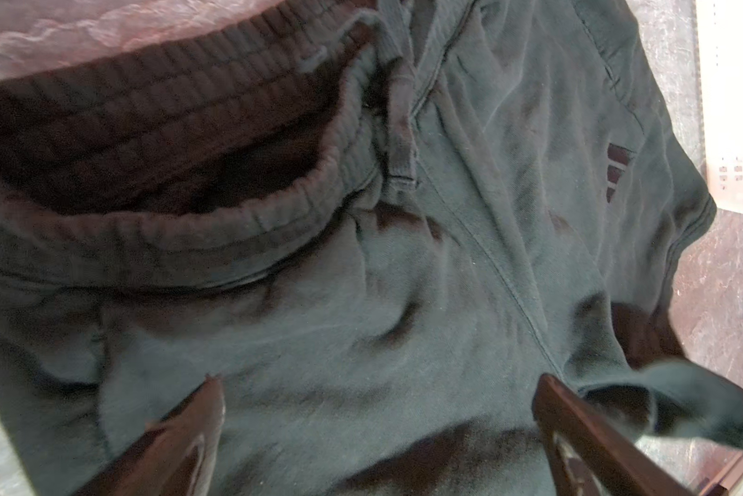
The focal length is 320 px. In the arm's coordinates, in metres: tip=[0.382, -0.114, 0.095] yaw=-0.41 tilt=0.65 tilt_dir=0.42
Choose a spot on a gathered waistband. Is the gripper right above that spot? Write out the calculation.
Gathered waistband: pixel (168, 150)
Going straight down, the gripper lands at: (319, 333)
Offset right in the image ≈ -0.060 m
Offset up in the image ≈ 0.075 m
Image right, in the arm's axes = (cos(yaw), sin(yaw)) = (cos(-0.41), sin(-0.41)) = (0.917, -0.399)
Image up, in the arm's axes = (-sin(yaw), cos(yaw)) = (0.399, 0.917)
Move = offset right × image right + offset up × image up = -0.060 × (0.917, -0.399) + 0.075 × (0.399, 0.917) = (-0.025, 0.093) m
New position = tip + move = (0.382, -0.114) + (-0.025, 0.093) = (0.357, -0.021) m
Distance to move = √((-0.025)² + 0.093²) = 0.096 m
Lined up (within 0.02 m)? 0.096 ≥ 0.02, so no
